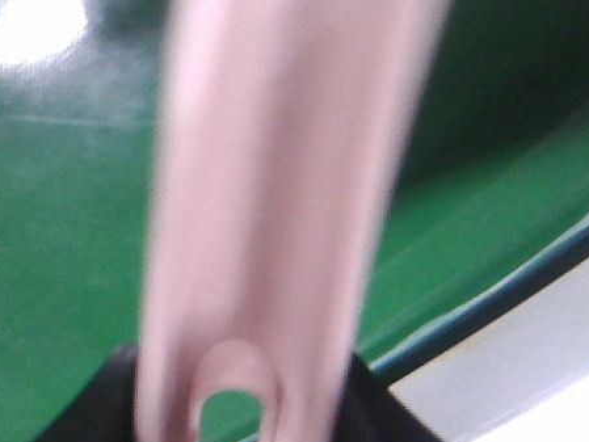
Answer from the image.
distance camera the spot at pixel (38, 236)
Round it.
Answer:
0.18 meters
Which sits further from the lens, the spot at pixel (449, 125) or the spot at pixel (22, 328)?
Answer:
the spot at pixel (22, 328)
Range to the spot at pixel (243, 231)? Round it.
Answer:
0.10 meters
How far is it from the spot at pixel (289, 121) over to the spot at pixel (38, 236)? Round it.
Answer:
0.11 meters
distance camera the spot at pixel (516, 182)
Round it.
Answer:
0.18 meters
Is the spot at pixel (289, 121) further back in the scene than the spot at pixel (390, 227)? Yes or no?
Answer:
no
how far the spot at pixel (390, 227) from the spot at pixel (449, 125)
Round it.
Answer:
0.03 meters
